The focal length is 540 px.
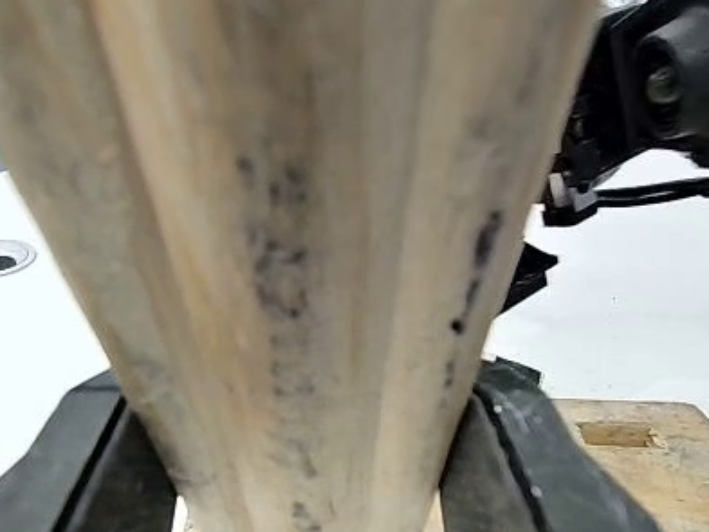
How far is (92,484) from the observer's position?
0.058 meters

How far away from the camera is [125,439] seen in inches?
2.49

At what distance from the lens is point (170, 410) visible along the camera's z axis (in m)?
0.065

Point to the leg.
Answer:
(267,240)

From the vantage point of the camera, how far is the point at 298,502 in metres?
0.075

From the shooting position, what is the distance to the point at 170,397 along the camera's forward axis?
2.53 inches

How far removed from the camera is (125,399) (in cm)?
6.6

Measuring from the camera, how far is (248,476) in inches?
2.91

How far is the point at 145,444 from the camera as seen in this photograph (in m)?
0.067
